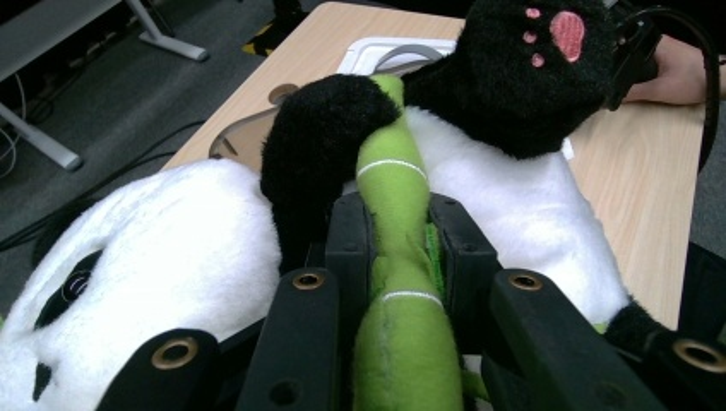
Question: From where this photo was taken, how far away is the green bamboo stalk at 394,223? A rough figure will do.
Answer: 91mm

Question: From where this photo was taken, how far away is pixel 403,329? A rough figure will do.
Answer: 70mm

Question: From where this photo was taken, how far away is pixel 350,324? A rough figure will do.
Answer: 78mm

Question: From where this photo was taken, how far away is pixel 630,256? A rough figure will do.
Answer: 351mm

